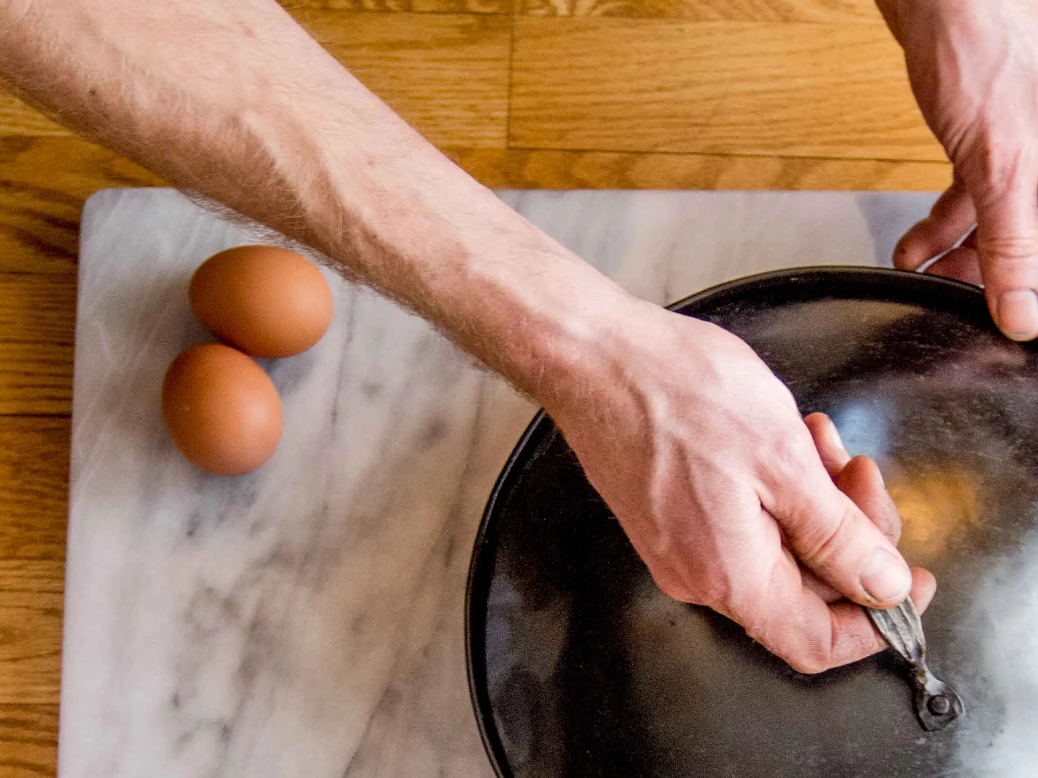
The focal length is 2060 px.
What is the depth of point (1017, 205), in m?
0.769
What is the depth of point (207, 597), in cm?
88.3
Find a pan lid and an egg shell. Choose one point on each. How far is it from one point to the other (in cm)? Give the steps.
Pan lid: at (848, 753), depth: about 69.8 cm
Egg shell: at (261, 299), depth: about 85.2 cm
Difference in the image plane: about 29.3 cm
Depth difference = 85.2 - 69.8 = 15.4 cm
Distance = sqrt(difference in the image plane^2 + depth difference^2) = sqrt(29.3^2 + 15.4^2) = 33.1 cm
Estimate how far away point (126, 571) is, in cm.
88.5
